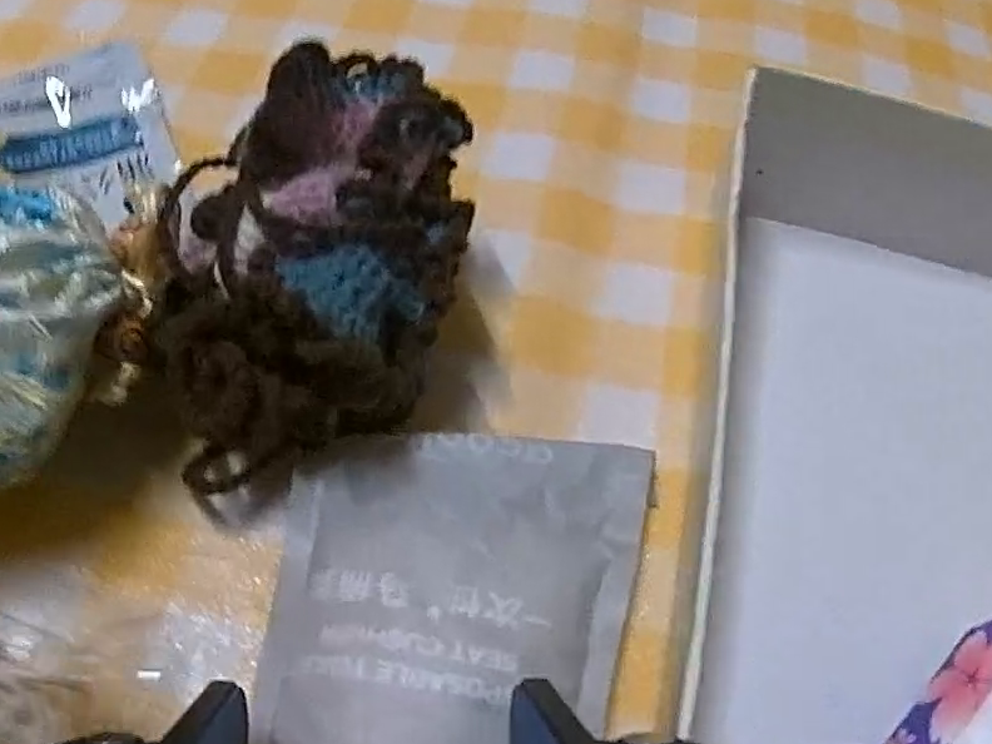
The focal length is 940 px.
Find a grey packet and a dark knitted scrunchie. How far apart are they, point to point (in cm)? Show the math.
Grey packet: pixel (442, 570), depth ~ 18.2 cm
Dark knitted scrunchie: pixel (311, 269), depth ~ 17.8 cm
Difference in the image plane ~ 6.4 cm
Depth difference = 18.2 - 17.8 = 0.4 cm
Straight-line distance = sqrt(difference in the image plane**2 + depth difference**2) = sqrt(6.4**2 + 0.4**2) = 6.4 cm
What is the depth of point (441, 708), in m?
0.165
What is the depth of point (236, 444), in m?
0.213
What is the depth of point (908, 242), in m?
0.223
